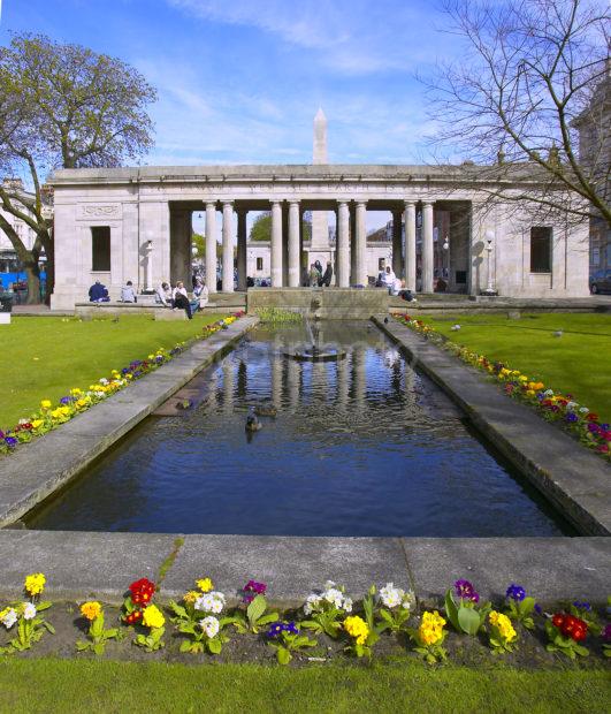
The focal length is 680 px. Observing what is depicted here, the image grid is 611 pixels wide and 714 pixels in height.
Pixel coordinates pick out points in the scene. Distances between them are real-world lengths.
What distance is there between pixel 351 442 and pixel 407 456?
743 mm

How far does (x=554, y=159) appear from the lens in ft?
53.2

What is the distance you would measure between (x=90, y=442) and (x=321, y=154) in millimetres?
40337

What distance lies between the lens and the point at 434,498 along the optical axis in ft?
19.1

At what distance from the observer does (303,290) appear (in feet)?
89.1

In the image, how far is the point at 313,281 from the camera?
36.1 meters

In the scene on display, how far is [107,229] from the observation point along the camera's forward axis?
143 ft

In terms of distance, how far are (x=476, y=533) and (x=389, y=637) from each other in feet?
6.36

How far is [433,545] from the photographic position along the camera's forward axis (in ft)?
14.1

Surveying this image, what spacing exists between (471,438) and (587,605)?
14.5 ft

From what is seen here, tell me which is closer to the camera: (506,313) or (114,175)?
(506,313)

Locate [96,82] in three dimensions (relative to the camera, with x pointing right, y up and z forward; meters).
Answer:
(-11.74, 15.39, 38.09)

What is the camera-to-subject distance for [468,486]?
6.16 m

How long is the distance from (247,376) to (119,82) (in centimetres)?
3242

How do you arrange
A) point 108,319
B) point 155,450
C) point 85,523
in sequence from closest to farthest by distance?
point 85,523, point 155,450, point 108,319

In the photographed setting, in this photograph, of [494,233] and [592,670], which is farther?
[494,233]

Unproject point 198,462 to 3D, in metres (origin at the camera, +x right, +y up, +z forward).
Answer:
(-1.08, -1.06, 6.86)

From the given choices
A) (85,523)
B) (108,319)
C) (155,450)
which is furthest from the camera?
(108,319)

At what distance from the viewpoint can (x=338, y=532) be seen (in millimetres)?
5062

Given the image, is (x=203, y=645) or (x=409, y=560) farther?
(x=409, y=560)

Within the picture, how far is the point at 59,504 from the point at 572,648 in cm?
410

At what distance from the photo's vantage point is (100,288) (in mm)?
33906

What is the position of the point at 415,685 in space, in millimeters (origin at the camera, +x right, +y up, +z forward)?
(485, -1443, 2984)
